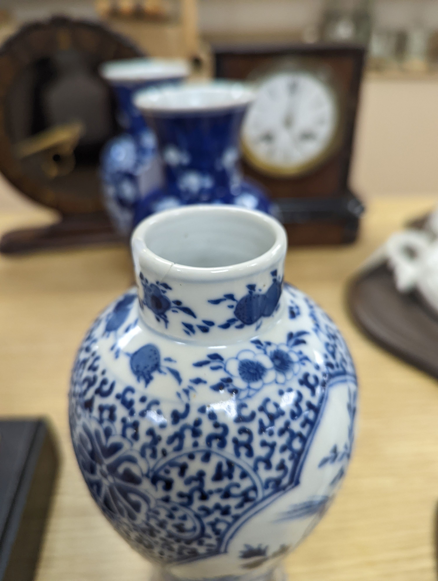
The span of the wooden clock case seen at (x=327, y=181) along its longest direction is 25.0 centimeters.
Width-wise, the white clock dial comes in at 12.7 centimeters.
